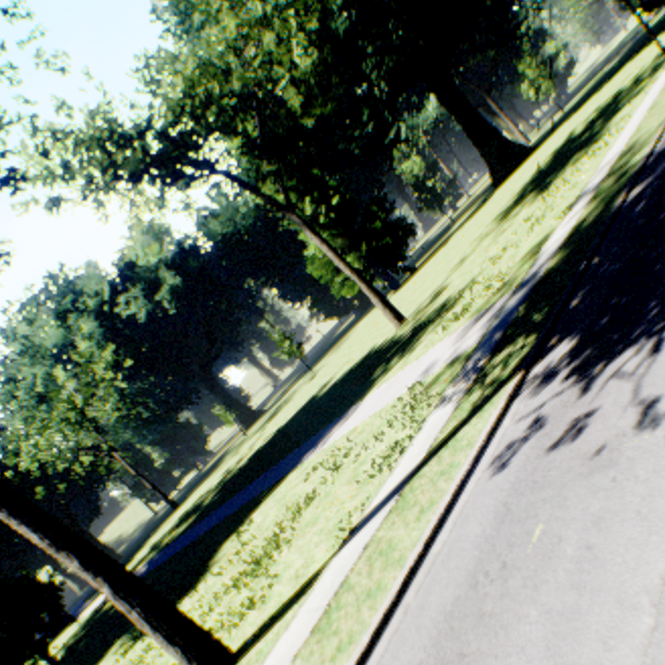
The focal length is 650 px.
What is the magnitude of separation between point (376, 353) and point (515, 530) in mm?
28329

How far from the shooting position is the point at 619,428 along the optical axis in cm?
748

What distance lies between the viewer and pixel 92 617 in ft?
155

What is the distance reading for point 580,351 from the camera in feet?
35.2

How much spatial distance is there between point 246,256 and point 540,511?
7242cm

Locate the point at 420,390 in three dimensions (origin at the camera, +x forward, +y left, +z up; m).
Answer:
(18.60, -2.58, -1.76)

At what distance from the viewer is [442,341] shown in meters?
22.1

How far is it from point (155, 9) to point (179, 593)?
5977cm

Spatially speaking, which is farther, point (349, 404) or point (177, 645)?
point (349, 404)

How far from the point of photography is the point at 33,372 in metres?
80.1

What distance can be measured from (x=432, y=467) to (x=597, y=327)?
12.5 feet

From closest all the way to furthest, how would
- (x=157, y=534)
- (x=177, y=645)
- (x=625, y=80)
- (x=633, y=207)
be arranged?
(x=177, y=645)
(x=633, y=207)
(x=625, y=80)
(x=157, y=534)

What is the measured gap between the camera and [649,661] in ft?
13.9

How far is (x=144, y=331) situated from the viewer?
7870 cm

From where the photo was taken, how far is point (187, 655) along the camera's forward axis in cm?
1174

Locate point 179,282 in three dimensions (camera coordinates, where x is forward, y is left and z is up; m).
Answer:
(72.85, 15.97, 4.56)

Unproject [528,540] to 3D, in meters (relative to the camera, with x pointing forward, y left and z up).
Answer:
(7.04, -2.26, -2.41)

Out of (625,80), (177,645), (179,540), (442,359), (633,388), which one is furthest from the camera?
(625,80)

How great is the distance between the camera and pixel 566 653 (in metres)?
4.98

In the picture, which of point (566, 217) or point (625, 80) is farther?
point (625, 80)

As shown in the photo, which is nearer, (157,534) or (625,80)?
(625,80)

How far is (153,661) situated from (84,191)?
1059 inches

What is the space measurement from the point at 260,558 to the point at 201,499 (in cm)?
3751
